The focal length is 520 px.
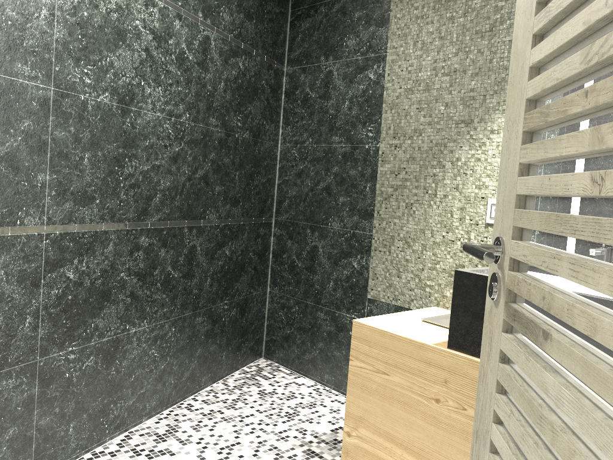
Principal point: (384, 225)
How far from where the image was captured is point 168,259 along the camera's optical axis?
2.85 meters

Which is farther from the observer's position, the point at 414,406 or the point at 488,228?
the point at 488,228

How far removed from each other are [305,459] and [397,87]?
2108 millimetres

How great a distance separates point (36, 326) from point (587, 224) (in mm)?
2210

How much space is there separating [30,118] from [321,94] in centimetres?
192

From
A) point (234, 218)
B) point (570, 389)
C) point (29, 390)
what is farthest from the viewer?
point (234, 218)

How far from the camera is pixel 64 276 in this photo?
2216mm

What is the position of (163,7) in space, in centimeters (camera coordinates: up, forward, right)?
(109, 261, -111)

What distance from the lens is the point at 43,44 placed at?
2.01 meters

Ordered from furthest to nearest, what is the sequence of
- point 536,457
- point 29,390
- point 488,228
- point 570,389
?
1. point 488,228
2. point 29,390
3. point 536,457
4. point 570,389

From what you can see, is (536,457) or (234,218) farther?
(234,218)

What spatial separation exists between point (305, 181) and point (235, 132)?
23.9 inches

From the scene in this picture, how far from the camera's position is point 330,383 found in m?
3.50

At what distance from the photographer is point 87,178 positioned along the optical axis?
2.28 m

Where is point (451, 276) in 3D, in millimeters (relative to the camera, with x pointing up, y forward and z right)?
(-275, 2857, 361)

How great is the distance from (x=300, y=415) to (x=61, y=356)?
132 centimetres

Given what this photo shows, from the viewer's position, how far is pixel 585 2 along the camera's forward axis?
88 centimetres

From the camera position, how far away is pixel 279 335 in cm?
388

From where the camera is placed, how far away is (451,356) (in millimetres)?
2074

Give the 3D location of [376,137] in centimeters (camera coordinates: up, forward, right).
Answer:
(55, 325, -5)

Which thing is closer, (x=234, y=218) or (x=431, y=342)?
(x=431, y=342)

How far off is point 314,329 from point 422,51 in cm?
196

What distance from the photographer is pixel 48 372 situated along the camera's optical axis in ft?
7.18
